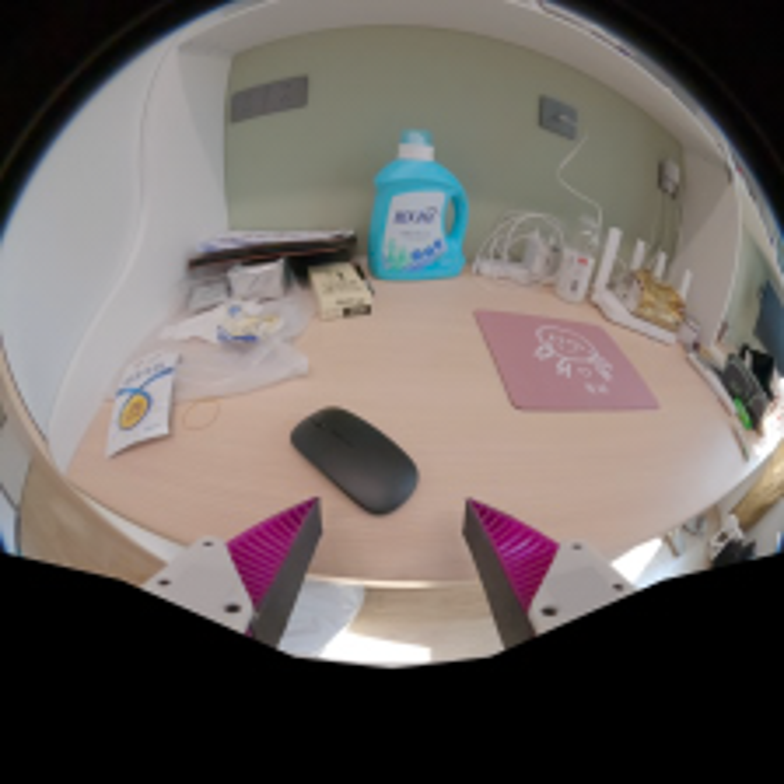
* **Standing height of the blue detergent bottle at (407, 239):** 25.4 centimeters
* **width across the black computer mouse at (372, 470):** 5.2 centimeters
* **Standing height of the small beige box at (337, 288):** 3.2 centimeters
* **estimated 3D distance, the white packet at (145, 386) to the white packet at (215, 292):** 20.8 centimeters
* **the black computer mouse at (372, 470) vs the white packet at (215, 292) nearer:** the black computer mouse
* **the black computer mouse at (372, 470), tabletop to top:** 2.2 centimeters
